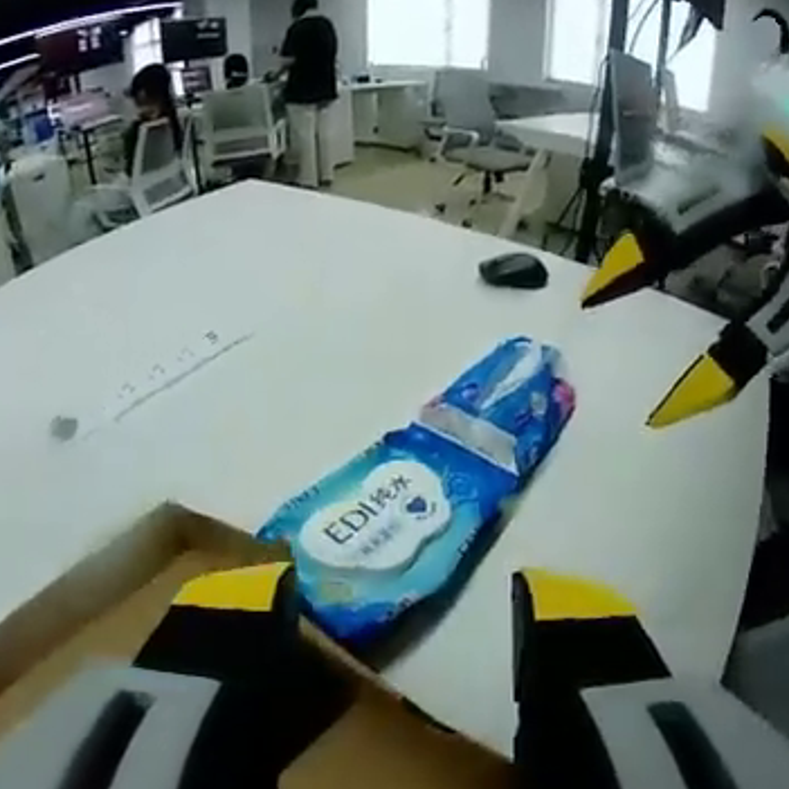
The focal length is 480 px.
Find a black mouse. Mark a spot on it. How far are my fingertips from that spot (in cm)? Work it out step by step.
Where the fingertips would meet: pixel (398, 535), depth ≈ 12.4 cm
Black mouse: pixel (511, 270), depth ≈ 64.1 cm
Forward = object depth - fingertip depth = 64.1 - 12.4 = 51.7 cm
Right of the fingertips ≈ 14.7 cm
Down from the fingertips ≈ -16.4 cm
Total distance = √(forward² + right² + down²) = √(51.7² + 14.7² + (-16.4)²) = 56.2 cm
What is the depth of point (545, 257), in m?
0.732
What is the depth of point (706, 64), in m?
2.690
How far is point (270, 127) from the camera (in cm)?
278.0
